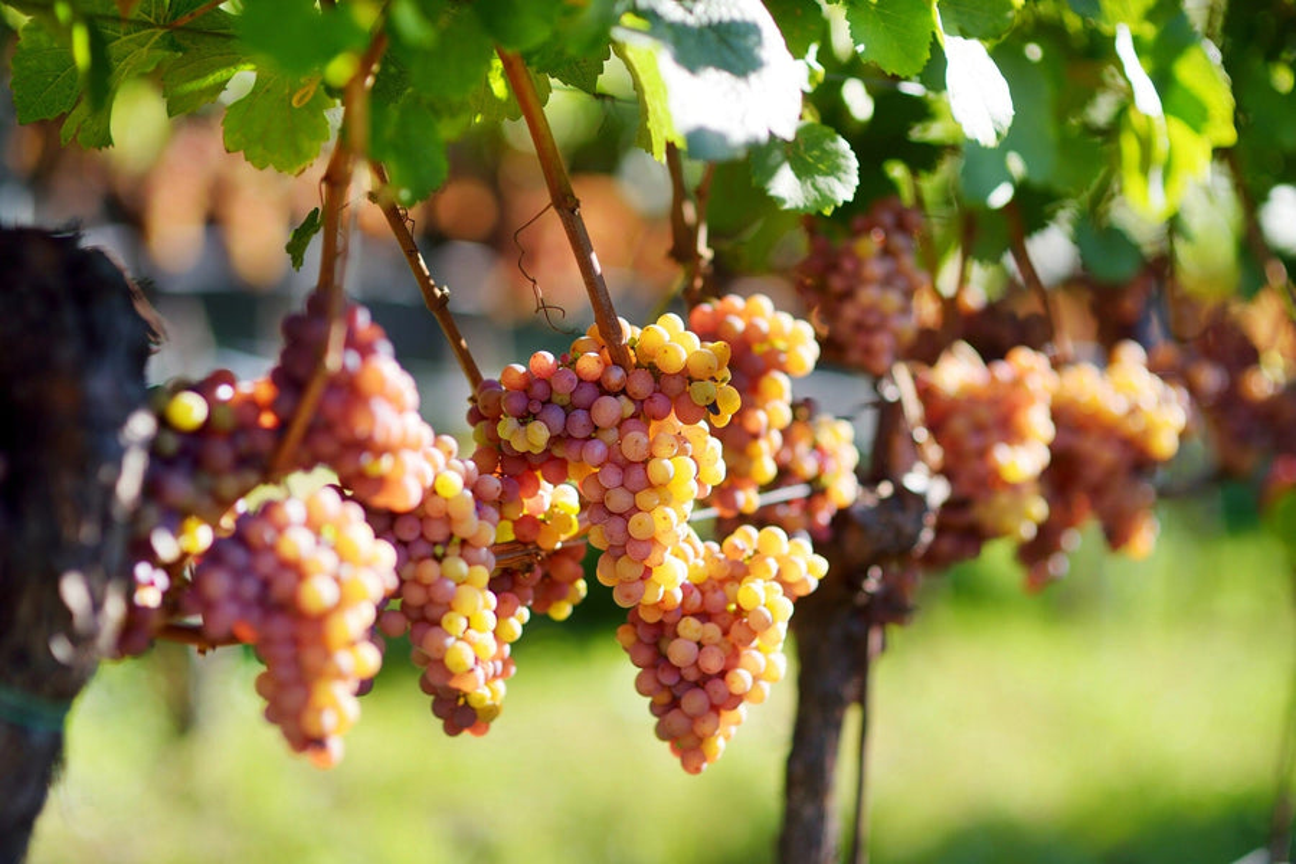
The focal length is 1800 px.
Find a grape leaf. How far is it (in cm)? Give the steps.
Pixel: (1170, 113)
Edge pixels: (1164, 218), (1175, 9)
Apparent span = sqrt((1175 - 1164)^2 + (218 - 9)^2) = 209 px
Real span ≈ 11.7 cm
Distance = focal length * real span / apparent span = 1800 * 11.7 / 209 = 100.8 cm
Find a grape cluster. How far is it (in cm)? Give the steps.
Pixel: (617, 444)
Edge pixels: (568, 354), (680, 596)
Apparent span = sqrt((680 - 568)^2 + (596 - 354)^2) = 267 px
Real span ≈ 11.7 cm
Distance = focal length * real span / apparent span = 1800 * 11.7 / 267 = 78.9 cm
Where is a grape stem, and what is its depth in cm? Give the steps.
Pixel: (336, 248)
Edge pixels: (284, 473), (379, 19)
Apparent span = sqrt((379 - 284)^2 + (473 - 19)^2) = 464 px
Real span ≈ 17.6 cm
Distance = focal length * real span / apparent span = 1800 * 17.6 / 464 = 68.3 cm
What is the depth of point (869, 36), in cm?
83.3
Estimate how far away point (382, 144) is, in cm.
72.5
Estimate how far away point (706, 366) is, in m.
0.79
